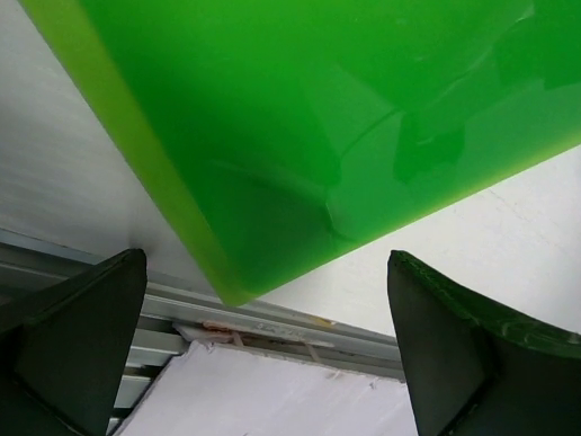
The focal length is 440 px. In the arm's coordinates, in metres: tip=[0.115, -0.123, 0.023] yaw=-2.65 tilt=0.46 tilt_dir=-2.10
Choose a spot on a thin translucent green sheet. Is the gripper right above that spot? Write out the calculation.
Thin translucent green sheet: pixel (302, 92)
Going straight down, the gripper lands at: (249, 233)
Offset right in the image ≈ 0.018 m
Offset up in the image ≈ 0.051 m
Image right, in the arm's axes = (cos(yaw), sin(yaw)) = (cos(-2.65), sin(-2.65)) = (-0.882, -0.472)
Image up, in the arm's axes = (-sin(yaw), cos(yaw)) = (0.472, -0.882)
Move = offset right × image right + offset up × image up = 0.018 × (-0.882, -0.472) + 0.051 × (0.472, -0.882) = (0.008, -0.053) m
New position = tip + move = (0.115, -0.123) + (0.008, -0.053) = (0.123, -0.176) m
Distance to move = √(0.008² + (-0.053)²) = 0.054 m
Lined up (within 0.02 m)? 0.054 ≥ 0.02, so no
